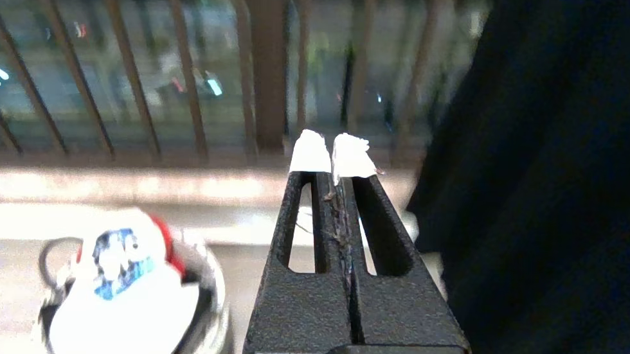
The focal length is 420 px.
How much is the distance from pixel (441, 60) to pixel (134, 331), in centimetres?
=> 83.9 centimetres
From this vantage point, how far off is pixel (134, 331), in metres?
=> 0.740 metres
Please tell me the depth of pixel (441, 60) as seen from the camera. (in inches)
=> 37.2 inches
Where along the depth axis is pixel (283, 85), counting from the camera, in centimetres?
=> 97.8 centimetres
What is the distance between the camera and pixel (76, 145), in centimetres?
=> 113.1 centimetres
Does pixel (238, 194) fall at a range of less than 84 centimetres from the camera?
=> No
